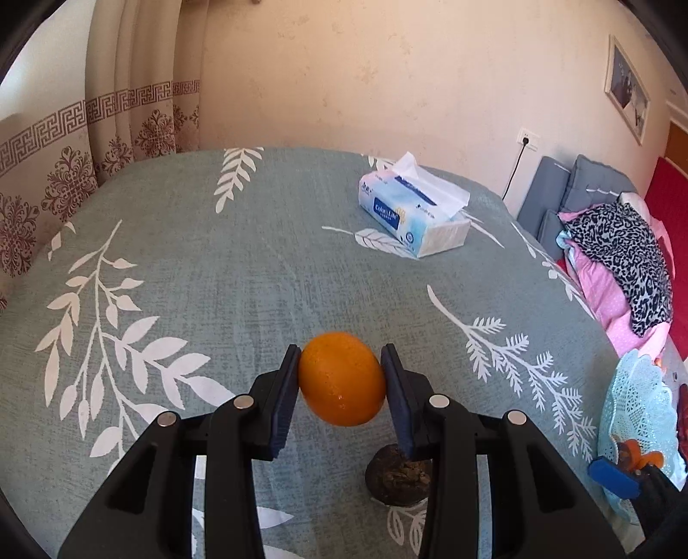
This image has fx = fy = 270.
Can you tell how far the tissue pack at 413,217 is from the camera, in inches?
Seen from the camera, the tissue pack at 413,217 lies at a depth of 10.6 in.

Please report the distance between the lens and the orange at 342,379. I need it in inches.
The estimated depth of the orange at 342,379 from the camera is 4.0 in.

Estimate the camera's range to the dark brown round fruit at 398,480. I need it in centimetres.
From where the picture was taken, the dark brown round fruit at 398,480 is about 11.3 cm away.

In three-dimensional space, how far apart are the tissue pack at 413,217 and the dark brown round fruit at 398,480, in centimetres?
The distance separating the tissue pack at 413,217 and the dark brown round fruit at 398,480 is roughly 24.0 cm.

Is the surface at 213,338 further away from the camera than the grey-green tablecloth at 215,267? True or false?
False

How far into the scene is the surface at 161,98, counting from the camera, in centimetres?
From the viewpoint of this photo, the surface at 161,98 is 40.5 cm away.

